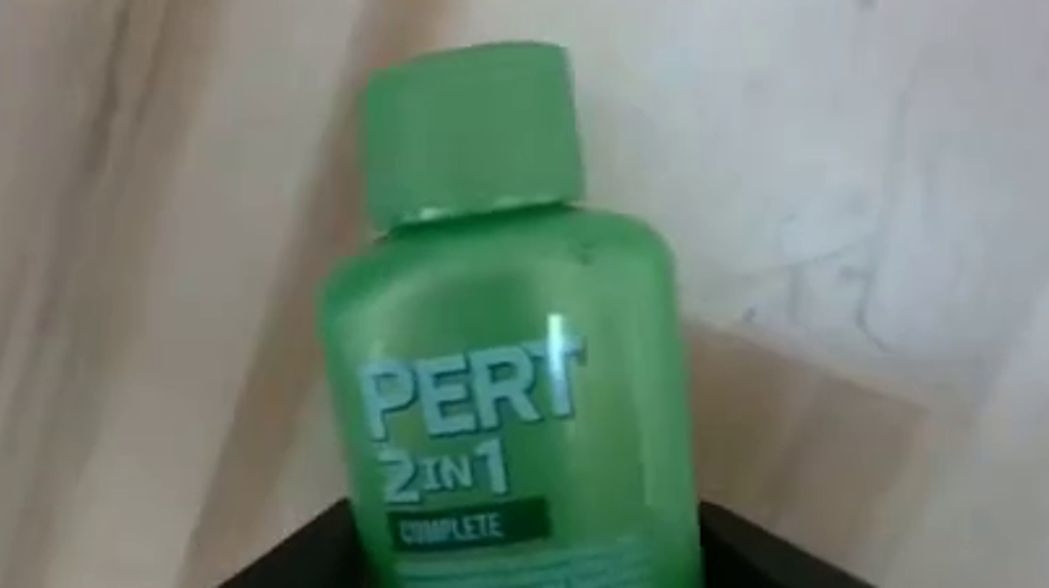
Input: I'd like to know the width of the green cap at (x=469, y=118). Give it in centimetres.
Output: 2.0 centimetres
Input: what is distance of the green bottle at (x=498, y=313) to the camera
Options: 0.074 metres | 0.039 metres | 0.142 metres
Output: 0.074 metres
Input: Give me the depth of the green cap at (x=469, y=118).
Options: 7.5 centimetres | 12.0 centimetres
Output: 7.5 centimetres
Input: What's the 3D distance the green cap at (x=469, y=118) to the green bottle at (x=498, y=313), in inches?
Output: 0.7 inches
